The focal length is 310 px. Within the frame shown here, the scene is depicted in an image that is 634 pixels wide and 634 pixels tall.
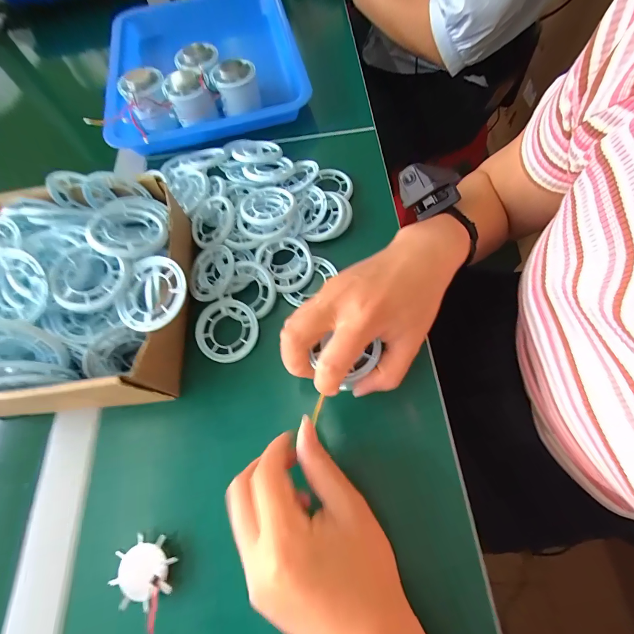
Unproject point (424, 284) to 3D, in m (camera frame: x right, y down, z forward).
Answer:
(0.079, -0.023, 0.227)

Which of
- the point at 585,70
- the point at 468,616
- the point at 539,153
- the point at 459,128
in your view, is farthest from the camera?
the point at 459,128

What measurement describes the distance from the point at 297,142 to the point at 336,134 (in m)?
0.051

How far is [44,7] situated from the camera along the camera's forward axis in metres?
0.689

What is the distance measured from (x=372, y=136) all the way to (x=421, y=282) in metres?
0.264

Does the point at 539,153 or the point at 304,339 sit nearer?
the point at 304,339

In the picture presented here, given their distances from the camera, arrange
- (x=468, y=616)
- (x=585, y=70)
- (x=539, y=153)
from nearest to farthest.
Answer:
(x=585, y=70)
(x=468, y=616)
(x=539, y=153)

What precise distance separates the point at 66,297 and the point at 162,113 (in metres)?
0.272

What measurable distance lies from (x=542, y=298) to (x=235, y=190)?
0.308m

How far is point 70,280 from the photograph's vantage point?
24.3cm

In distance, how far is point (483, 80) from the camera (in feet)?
1.977

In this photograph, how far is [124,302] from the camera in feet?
0.780

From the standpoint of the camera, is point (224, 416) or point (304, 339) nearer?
point (304, 339)

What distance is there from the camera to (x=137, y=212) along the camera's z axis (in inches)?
10.71

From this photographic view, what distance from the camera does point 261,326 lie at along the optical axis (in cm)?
29.8

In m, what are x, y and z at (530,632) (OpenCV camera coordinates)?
(0.476, 0.704, 0.679)

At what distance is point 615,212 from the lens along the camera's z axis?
187mm

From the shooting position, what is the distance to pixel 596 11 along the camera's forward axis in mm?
793

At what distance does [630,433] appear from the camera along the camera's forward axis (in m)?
0.181

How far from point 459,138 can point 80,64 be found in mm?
914

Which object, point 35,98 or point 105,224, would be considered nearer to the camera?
point 105,224

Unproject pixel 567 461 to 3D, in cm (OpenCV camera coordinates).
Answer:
(24.2, 14.0, 29.6)

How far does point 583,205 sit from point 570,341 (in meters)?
0.094
